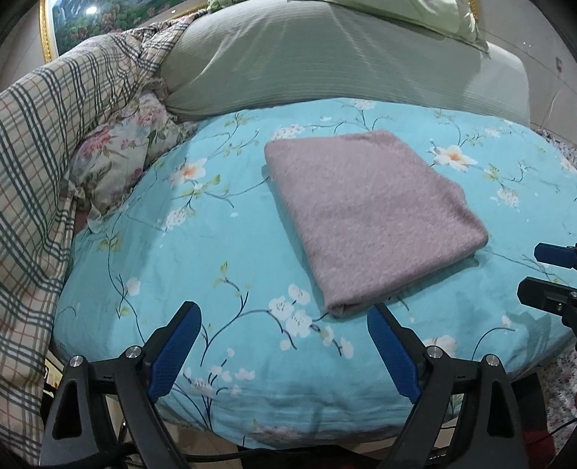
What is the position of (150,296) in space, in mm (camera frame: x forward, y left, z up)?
(243, 173, -76)

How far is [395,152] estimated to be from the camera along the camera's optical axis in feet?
1.054

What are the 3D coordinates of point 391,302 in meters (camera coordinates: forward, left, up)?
(0.197, -0.098, -0.063)

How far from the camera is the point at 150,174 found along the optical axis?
481mm

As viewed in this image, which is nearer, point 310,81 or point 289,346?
point 289,346

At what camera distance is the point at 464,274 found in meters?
0.190

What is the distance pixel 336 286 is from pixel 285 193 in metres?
0.151

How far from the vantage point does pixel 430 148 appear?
395 millimetres

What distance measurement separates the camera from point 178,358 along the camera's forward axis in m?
0.077

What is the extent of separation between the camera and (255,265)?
0.258 m

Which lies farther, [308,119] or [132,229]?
[308,119]

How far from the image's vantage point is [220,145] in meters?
0.486

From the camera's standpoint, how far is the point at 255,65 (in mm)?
496

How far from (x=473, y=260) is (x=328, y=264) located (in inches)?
6.92

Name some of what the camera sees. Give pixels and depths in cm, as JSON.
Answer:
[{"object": "folded pink cloth", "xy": [367, 217], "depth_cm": 23.9}, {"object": "blue flowered bed sheet", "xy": [199, 259], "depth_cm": 27.8}]

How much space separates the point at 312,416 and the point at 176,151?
0.616 metres

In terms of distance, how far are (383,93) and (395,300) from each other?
1.931 feet

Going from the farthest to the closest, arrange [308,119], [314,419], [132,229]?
[308,119] → [132,229] → [314,419]
